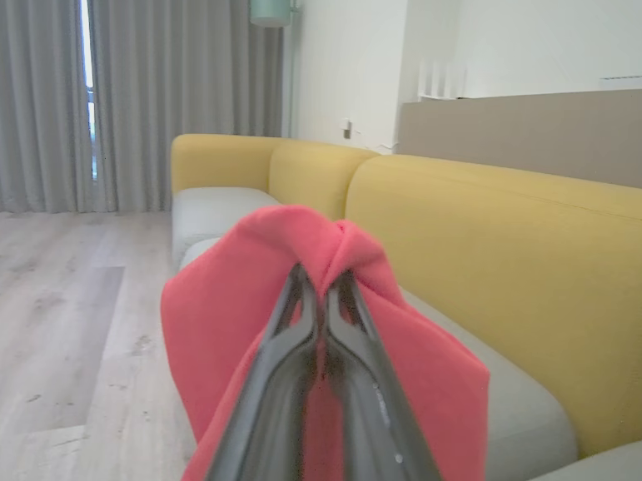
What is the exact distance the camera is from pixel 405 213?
3.965 ft

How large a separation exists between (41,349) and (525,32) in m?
2.010

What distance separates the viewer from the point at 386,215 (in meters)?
1.312

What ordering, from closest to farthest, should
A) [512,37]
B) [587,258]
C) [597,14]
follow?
[587,258] < [597,14] < [512,37]

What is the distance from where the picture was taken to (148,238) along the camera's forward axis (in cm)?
256.4

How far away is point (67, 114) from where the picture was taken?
2.958 meters

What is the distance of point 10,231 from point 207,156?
4.390 ft

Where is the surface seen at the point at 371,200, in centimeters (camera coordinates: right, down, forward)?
(17.6, -13.7, 141.2)

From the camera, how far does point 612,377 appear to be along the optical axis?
652 mm

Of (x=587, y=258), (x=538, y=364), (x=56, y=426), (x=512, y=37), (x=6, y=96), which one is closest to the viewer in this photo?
(x=587, y=258)

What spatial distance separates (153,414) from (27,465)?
0.283 m

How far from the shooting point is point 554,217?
2.505 feet

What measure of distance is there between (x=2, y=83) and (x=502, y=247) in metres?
3.449

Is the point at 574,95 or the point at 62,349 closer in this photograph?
the point at 574,95

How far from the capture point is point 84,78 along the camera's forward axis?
294.9 centimetres

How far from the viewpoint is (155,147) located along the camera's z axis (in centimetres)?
322.5

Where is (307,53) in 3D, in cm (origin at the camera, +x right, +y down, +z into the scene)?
(-9.4, -132.6, 287.3)

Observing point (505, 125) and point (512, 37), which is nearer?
point (505, 125)

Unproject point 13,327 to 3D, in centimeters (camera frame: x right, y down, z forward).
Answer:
(-109.1, 31.0, 140.7)

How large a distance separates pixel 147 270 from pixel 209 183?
0.780 metres

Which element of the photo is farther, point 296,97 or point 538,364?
point 296,97

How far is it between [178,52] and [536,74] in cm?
265.4

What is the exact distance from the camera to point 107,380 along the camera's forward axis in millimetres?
1170
